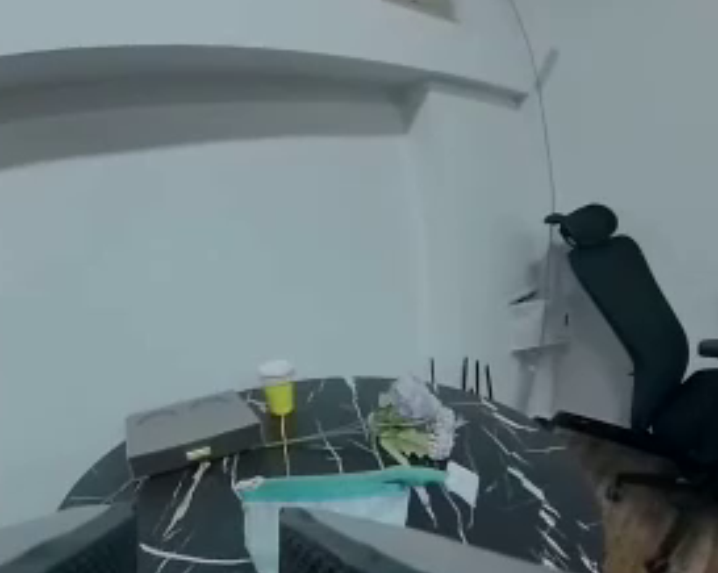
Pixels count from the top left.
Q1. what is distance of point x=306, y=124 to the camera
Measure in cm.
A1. Roughly 104.3 cm

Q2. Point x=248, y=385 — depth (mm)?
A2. Roughly 923 mm

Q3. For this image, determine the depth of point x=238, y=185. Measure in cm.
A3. Roughly 90.0 cm

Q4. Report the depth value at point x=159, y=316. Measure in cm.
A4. Roughly 76.3 cm

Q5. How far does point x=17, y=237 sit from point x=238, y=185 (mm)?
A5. Roughly 507 mm

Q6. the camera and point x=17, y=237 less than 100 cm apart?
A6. Yes

